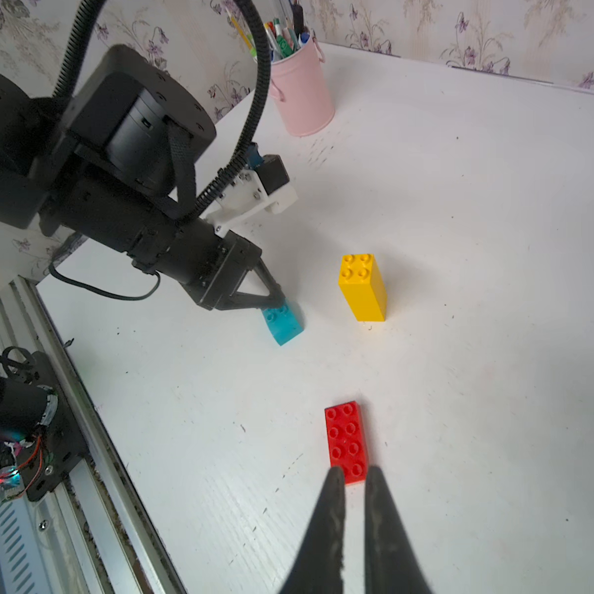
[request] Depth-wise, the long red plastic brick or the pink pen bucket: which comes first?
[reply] long red plastic brick
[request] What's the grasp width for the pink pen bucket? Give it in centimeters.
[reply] 8.5
